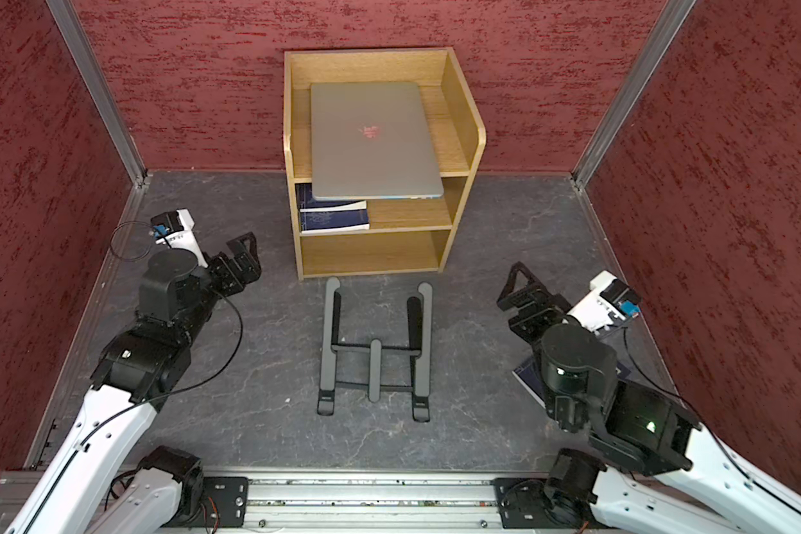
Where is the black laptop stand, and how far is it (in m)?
(376, 368), 0.862 m
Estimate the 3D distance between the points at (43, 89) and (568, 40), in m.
1.05
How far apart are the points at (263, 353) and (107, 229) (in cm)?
52.9
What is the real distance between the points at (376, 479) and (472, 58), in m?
0.85
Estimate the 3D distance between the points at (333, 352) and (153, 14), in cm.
75.8
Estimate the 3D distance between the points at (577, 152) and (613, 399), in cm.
85.3
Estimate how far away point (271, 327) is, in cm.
95.8
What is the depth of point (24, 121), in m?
0.83
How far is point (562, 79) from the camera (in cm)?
105.4
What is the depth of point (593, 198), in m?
1.24
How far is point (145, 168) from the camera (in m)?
1.26
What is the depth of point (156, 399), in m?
0.51
